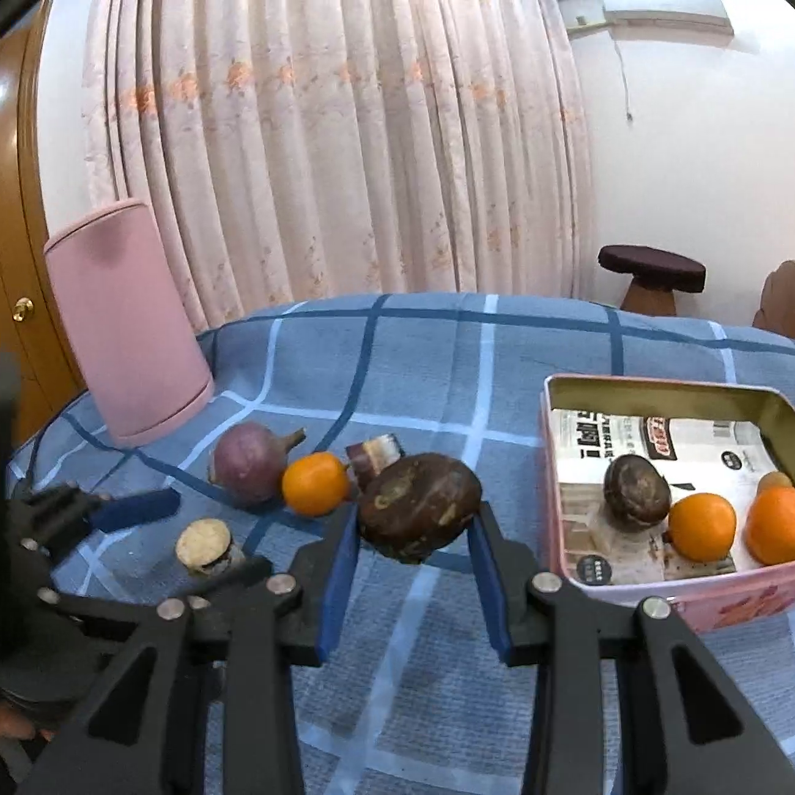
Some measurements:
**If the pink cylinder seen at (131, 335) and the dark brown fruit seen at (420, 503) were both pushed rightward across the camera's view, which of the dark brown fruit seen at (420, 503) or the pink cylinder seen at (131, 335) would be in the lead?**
The dark brown fruit.

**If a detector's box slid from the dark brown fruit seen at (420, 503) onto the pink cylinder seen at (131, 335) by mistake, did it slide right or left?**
Left.

